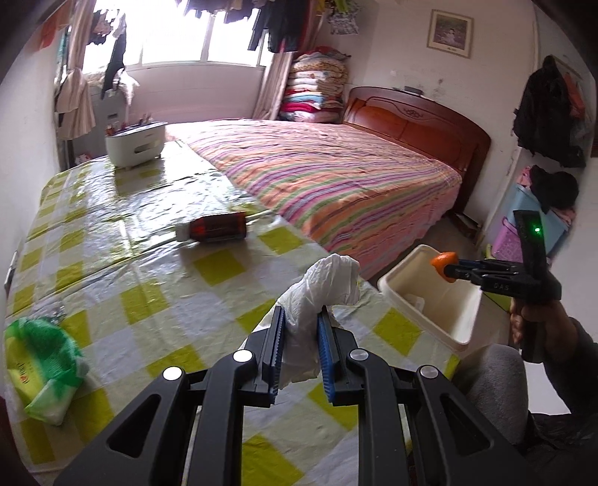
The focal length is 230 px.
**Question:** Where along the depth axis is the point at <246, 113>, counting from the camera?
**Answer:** 2.57 m

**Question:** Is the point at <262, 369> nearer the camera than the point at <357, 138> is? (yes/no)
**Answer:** Yes

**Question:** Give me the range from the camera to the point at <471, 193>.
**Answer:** 1.73 m

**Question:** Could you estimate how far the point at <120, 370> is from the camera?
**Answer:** 0.15 m

